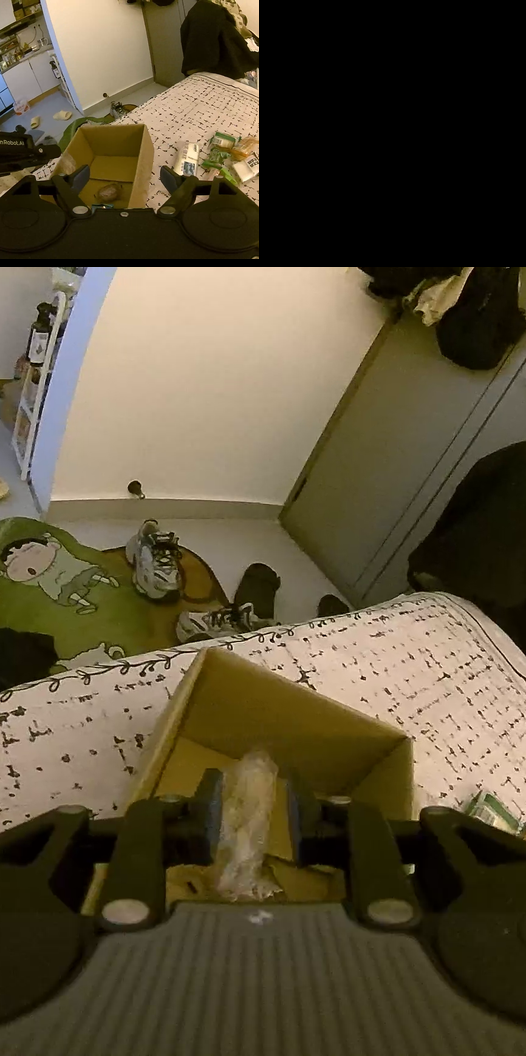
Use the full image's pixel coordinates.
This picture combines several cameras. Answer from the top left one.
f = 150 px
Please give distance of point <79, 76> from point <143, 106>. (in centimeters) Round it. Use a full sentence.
The real-world distance between point <79, 76> and point <143, 106> is approximately 95 cm.
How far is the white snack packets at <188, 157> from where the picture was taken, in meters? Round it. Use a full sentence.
The white snack packets at <188, 157> sits 0.28 m from the camera.
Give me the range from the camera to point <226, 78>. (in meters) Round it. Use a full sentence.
The estimated depth of point <226, 78> from the camera is 0.52 m.
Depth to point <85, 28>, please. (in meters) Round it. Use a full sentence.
Point <85, 28> sits 1.01 m from the camera.
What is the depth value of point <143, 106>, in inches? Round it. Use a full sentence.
Point <143, 106> is at a depth of 19 in.
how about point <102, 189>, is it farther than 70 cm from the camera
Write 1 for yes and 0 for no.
0
